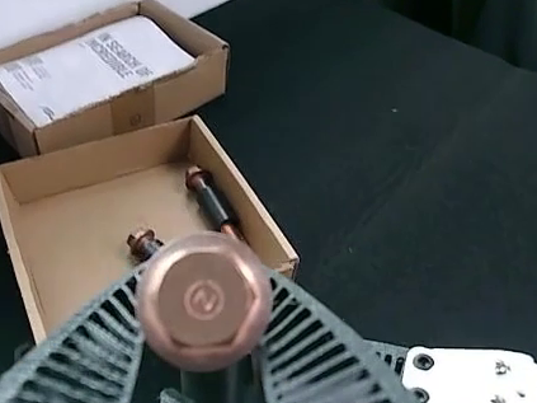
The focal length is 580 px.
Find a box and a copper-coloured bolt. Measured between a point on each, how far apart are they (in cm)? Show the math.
Box: at (71, 204), depth ≈ 47.6 cm
Copper-coloured bolt: at (203, 291), depth ≈ 9.3 cm
Difference in the image plane ≈ 14.0 cm
Depth difference = 47.6 − 9.3 = 38.3 cm
Distance = √(difference in the image plane² + depth difference²) = √(14.0² + 38.3²) = 40.8 cm
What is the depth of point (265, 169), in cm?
52.0
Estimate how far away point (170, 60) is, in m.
0.555
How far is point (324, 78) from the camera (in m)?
0.617
